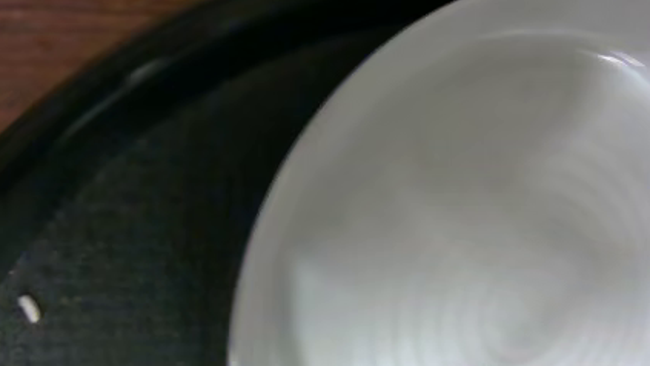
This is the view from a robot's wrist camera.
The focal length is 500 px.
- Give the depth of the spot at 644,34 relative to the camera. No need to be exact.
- Roughly 15 centimetres
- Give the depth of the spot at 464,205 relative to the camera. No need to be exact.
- Roughly 15 centimetres
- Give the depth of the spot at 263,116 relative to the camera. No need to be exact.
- Roughly 13 centimetres
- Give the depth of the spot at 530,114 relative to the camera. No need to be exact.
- Roughly 15 centimetres
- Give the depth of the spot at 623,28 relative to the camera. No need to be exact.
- Roughly 15 centimetres
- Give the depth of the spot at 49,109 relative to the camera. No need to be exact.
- Roughly 10 centimetres
